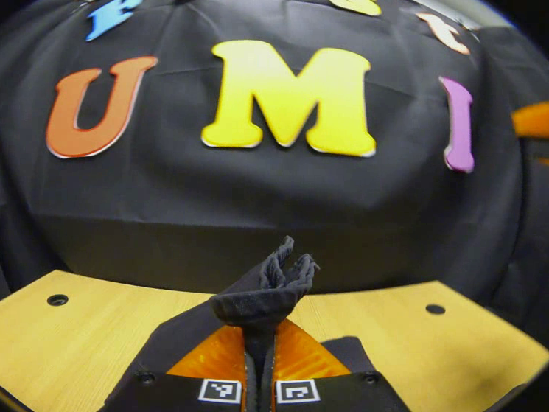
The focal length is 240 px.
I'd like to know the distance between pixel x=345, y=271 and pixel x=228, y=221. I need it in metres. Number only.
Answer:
0.302
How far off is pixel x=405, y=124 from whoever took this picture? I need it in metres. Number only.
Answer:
0.475
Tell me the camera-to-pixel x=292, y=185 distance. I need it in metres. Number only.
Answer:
0.451
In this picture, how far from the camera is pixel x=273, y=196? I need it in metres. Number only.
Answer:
0.449
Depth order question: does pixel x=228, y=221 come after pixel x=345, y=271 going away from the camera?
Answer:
Nope
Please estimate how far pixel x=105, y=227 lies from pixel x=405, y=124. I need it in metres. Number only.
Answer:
0.736
